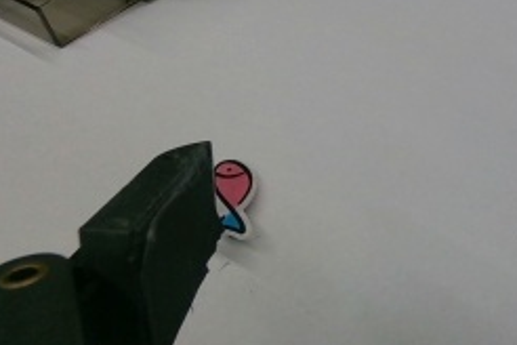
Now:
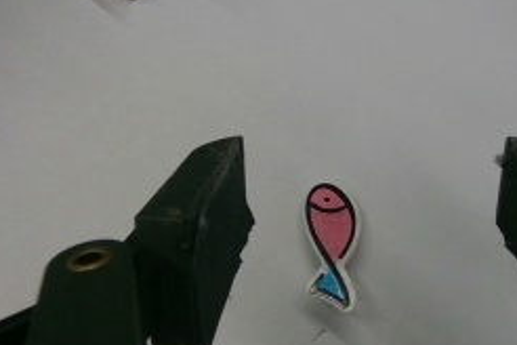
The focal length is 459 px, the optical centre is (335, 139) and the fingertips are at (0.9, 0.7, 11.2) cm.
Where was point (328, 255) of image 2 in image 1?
[229, 203]
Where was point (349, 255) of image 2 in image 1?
[247, 202]
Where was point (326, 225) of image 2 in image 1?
[227, 186]
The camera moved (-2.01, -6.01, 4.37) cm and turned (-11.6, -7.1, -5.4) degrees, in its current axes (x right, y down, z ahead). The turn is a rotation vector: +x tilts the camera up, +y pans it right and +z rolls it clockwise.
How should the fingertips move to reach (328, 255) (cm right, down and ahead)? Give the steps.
Match in image 1: (229, 203)
Lens distortion: small
Without the rotation = (229, 203) rotated by (11.6, 7.1, 5.4) degrees = (287, 102)
Shift in y = 102 - 255 = -153 px
Pixels from centre = 102 - 139 = -37 px
Depth = (focal length × move down - pixels from centre × move ahead) / shift = (459 × (-6.01) - (-37) × 4.37) / (-153) = (-2758.59 - (-161.69)) / (-153) = -2596.9 / (-153) = 17.0 cm
Right of the camera = (x - centre x) × depth / focal length = (328 - 335) × 17.0 / 459 = -0.3 cm
Down from the camera = (y - centre y) × depth / focal length = (255 - 139) × 17.0 / 459 = 4.3 cm
From the fingertips = (right, down, depth) - fingertips = (-0.3, 4.3, 17.0) - (0.9, 0.7, 11.2) = (-1.2, 3.6, 5.8) cm
Between the fingers? no
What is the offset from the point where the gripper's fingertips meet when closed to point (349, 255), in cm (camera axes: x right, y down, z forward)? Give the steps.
Match in image 1: (247, 202)
Lens distortion: small
Without the rotation = (247, 202) rotated by (11.6, 7.1, 5.4) degrees = (304, 103)
Shift in y = 103 - 255 = -152 px
Pixels from centre = 103 - 139 = -36 px
Depth = (focal length × move down - pixels from centre × move ahead) / shift = (459 × (-6.01) - (-36) × 4.37) / (-152) = (-2758.59 - (-157.32)) / (-152) = -2601.27 / (-152) = 17.1 cm
Right of the camera = (x - centre x) × depth / focal length = (349 - 335) × 17.1 / 459 = 0.5 cm
Down from the camera = (y - centre y) × depth / focal length = (255 - 139) × 17.1 / 459 = 4.3 cm
From the fingertips = (right, down, depth) - fingertips = (0.5, 4.3, 17.1) - (0.9, 0.7, 11.2) = (-0.4, 3.6, 5.9) cm
Between the fingers? no
